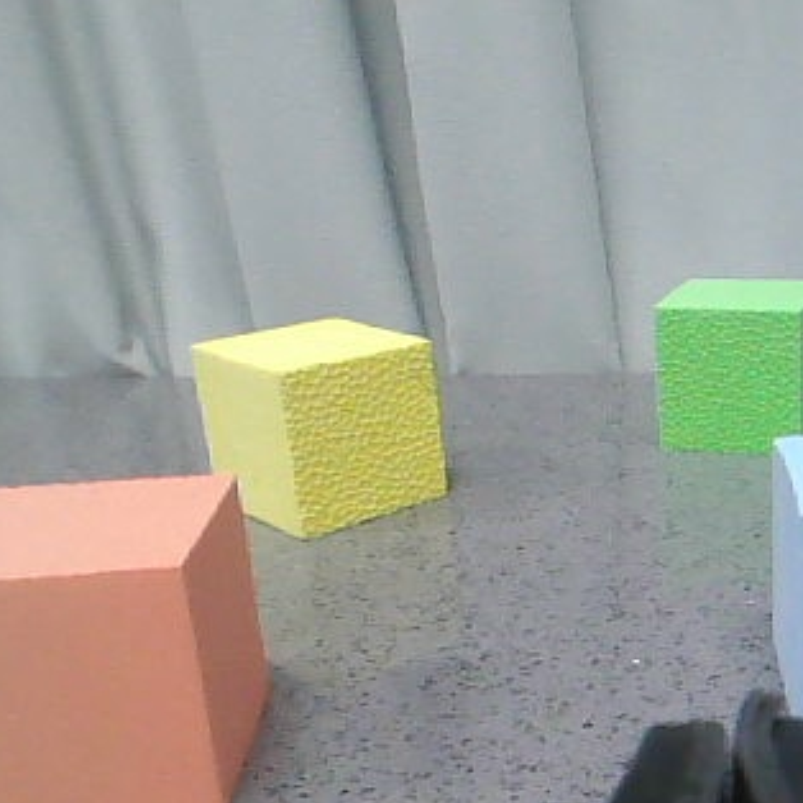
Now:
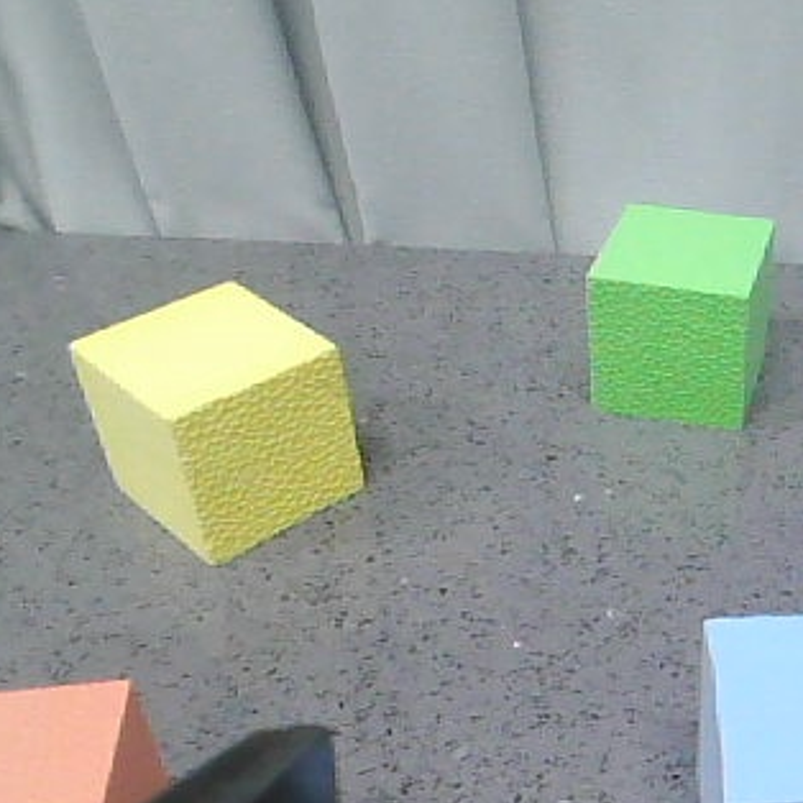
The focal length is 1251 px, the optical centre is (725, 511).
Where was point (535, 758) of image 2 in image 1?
[612, 637]
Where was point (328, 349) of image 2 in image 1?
[422, 341]
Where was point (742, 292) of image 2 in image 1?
[795, 309]
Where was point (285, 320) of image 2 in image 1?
[383, 332]
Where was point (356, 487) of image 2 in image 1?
[440, 491]
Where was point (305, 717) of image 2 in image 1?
[387, 619]
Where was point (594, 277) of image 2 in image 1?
[660, 307]
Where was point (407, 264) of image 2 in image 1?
[489, 381]
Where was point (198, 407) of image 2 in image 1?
[304, 367]
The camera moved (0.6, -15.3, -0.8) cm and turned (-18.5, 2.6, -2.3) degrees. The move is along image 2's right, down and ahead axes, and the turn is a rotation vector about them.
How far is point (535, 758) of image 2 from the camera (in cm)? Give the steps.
Match in image 1: (612, 637)
Lens distortion: small
Corrected for the turn = (612, 637) rotated by (18.5, -2.6, 2.3) degrees = (554, 222)
Shift in y = 222 - 758 = -536 px
Pixels from centre = 222 - 511 = -289 px
Depth = (focal length × move down - pixels from centre × move ahead) / shift = (1251 × (-15.3) - (-289) × (-0.8)) / (-536) = (-19140.3 - 231.2) / (-536) = -19371.5 / (-536) = 36.1 cm
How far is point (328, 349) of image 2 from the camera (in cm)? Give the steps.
Match in image 1: (422, 341)
Lens distortion: small
Corrected for the turn = (422, 341) rotated by (18.5, -2.6, 2.3) degrees = (341, -127)
Shift in y = -127 - 349 = -476 px
Pixels from centre = -127 - 511 = -638 px
Depth = (focal length × move down - pixels from centre × move ahead) / shift = (1251 × (-15.3) - (-638) × (-0.8)) / (-476) = (-19140.3 - 510.4) / (-476) = -19650.7 / (-476) = 41.3 cm
